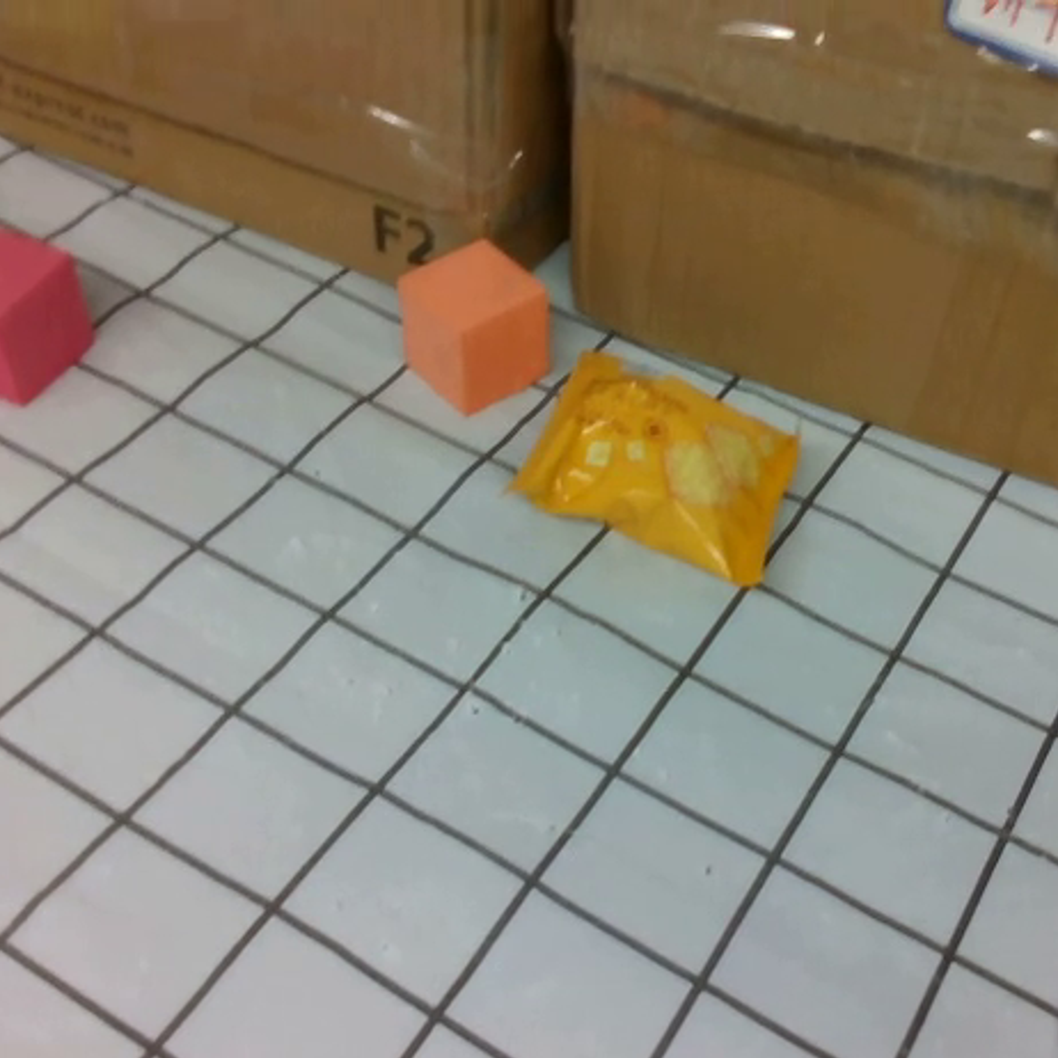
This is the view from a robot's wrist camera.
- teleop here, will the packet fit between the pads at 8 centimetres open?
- yes
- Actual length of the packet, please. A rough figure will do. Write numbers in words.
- seven centimetres
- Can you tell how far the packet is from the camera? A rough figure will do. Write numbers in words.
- forty centimetres
